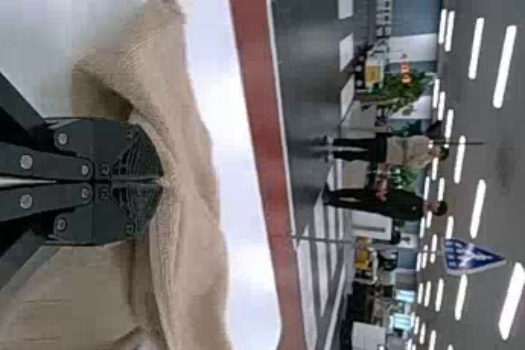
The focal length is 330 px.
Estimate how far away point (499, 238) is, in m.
5.28
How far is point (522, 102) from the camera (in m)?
4.57
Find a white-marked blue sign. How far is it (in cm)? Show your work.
Pixel: (470, 259)
Edge pixels: (446, 257), (501, 257)
Size in the image = 501 - 446 = 55 px
Real size ~ 47.0 cm
Depth = focal length * real size / size in the image = 330 * 47.0 / 55 = 282.0 cm
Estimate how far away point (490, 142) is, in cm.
595.0
